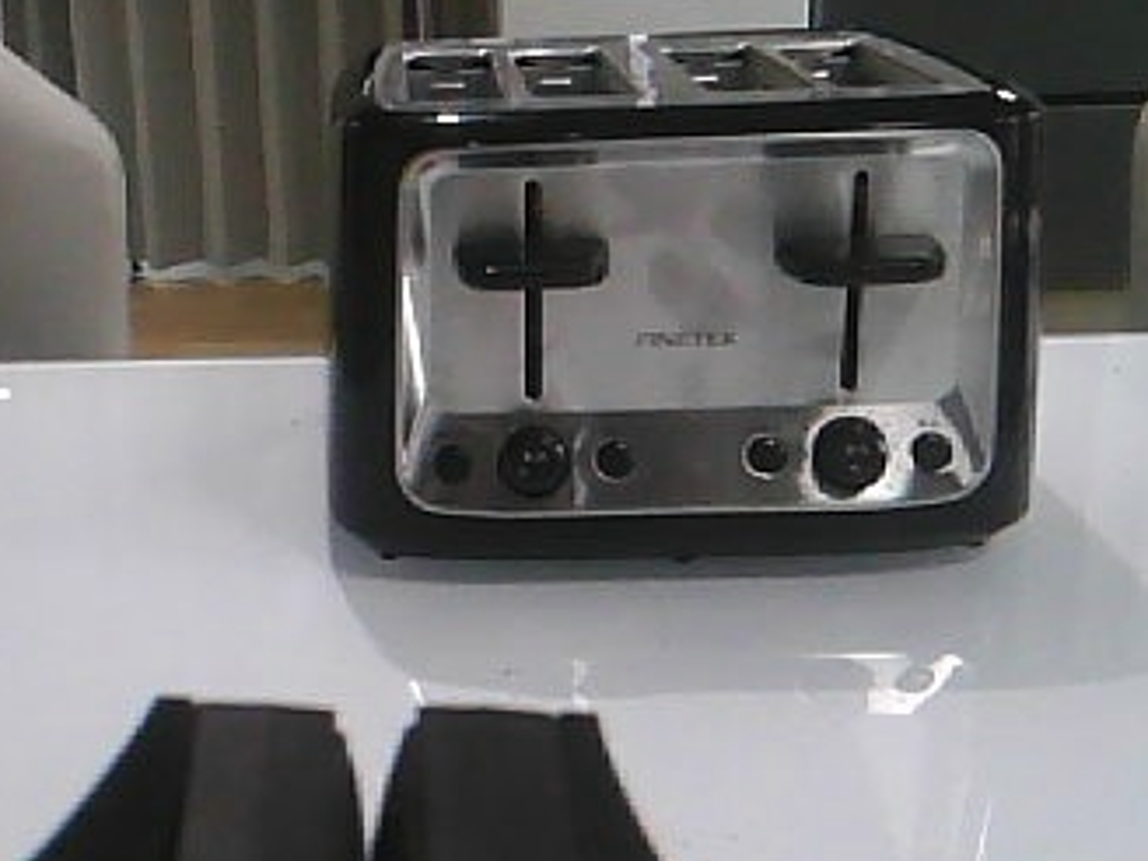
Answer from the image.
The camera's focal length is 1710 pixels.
the toaster, width
(A) 81.8 cm (B) 45.5 cm (C) 14.1 cm (D) 25.4 cm
Answer: (D)
